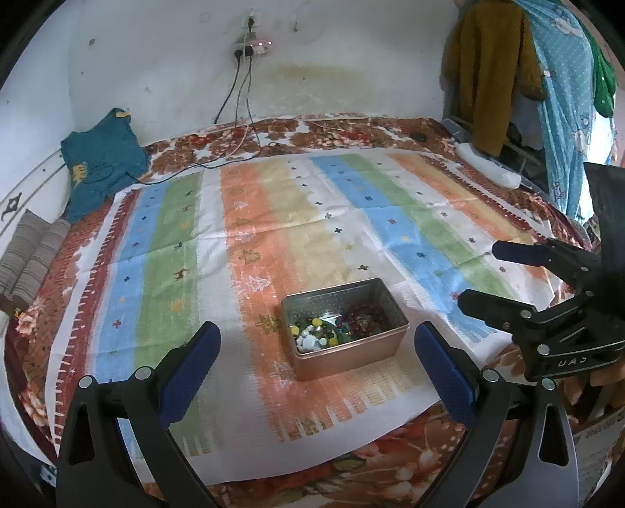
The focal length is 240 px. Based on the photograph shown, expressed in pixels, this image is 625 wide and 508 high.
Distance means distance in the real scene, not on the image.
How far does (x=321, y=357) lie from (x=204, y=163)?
0.792m

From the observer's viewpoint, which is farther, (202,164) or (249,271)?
(202,164)

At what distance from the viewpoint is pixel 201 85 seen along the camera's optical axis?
800mm

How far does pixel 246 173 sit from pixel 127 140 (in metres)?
0.669

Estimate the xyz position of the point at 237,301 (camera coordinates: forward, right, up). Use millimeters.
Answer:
(355, -117, -73)

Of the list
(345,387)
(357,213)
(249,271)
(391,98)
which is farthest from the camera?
(391,98)

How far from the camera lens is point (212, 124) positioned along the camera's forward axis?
946 mm

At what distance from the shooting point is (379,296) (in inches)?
12.72

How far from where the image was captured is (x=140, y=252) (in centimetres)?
43.2

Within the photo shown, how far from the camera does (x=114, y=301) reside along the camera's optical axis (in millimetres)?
332

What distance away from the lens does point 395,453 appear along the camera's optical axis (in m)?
0.175

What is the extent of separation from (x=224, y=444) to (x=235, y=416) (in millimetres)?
39

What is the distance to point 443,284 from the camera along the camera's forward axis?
1.309ft

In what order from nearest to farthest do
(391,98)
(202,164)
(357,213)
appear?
(357,213) < (202,164) < (391,98)

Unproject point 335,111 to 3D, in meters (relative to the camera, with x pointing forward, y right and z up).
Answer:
(1.074, 0.113, 0.729)

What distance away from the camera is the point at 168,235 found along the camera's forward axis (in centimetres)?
47.6

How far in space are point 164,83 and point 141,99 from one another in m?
0.137

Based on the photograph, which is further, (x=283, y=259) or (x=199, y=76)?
(x=199, y=76)

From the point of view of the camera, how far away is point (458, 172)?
0.866 meters

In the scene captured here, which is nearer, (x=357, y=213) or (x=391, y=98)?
(x=357, y=213)

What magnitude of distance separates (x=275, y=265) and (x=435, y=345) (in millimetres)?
359

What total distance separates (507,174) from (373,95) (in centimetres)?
78.1

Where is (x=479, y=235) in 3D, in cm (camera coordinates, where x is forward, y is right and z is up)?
(52.8, 44.5, 5.1)
